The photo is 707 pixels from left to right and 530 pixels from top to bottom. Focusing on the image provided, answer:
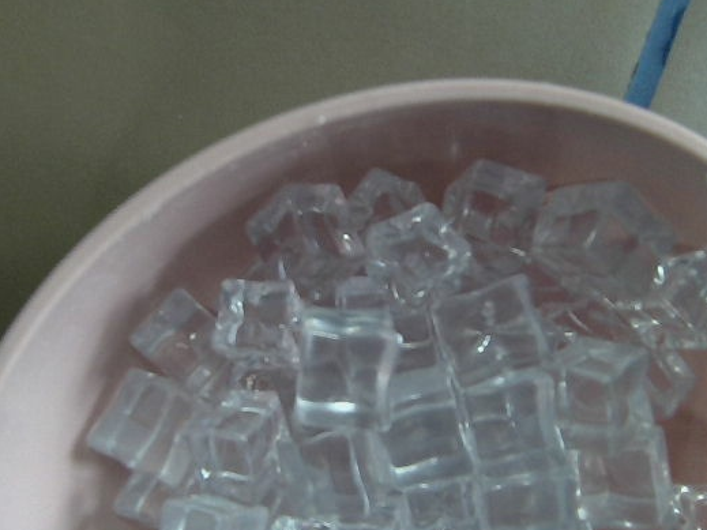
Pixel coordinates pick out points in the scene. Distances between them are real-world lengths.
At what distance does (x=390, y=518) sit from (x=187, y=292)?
8.0 cm

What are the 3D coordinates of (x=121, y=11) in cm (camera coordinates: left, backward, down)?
(6.9, -18.9, -7.6)

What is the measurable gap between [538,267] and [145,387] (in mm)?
109

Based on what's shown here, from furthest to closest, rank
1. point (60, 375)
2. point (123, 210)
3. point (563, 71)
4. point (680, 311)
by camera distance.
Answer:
point (563, 71) > point (680, 311) > point (60, 375) > point (123, 210)

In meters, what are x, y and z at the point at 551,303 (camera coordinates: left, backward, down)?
(-0.051, -0.164, 0.010)

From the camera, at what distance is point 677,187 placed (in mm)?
138

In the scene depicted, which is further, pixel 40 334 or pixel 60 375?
pixel 60 375

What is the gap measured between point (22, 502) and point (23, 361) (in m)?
0.046

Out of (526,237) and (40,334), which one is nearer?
(40,334)

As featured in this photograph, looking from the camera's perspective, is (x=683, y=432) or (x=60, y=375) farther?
(x=683, y=432)

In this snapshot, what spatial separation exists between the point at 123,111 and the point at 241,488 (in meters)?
0.118

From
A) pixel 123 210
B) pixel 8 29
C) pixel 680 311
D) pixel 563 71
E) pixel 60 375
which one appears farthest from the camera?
pixel 563 71

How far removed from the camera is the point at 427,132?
13.7cm

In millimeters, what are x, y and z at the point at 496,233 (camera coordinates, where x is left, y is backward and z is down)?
(-36, -162, -8)

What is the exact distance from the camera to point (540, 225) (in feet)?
0.529

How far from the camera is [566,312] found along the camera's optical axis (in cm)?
16.4

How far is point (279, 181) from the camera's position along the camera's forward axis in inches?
6.08

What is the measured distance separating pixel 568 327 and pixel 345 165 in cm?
7.1

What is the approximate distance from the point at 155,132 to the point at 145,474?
0.337 ft

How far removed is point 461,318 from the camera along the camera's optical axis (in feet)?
0.520

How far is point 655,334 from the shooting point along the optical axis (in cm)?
16.4

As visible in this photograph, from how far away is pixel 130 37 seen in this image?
0.190 meters

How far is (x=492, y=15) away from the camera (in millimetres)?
209
